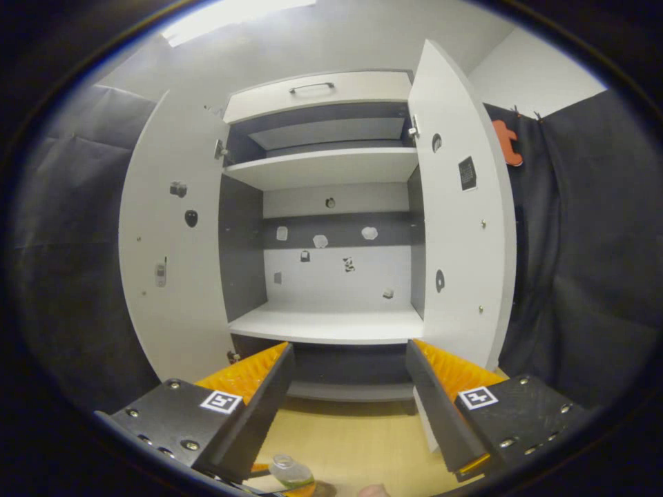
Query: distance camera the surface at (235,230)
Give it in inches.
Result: 22.8 inches
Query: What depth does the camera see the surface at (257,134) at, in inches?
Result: 23.0 inches
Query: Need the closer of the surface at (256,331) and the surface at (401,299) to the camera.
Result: the surface at (256,331)
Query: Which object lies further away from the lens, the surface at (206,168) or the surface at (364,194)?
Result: the surface at (364,194)
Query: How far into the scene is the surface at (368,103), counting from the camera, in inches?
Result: 17.4 inches
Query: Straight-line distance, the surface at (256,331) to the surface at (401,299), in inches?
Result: 19.1 inches
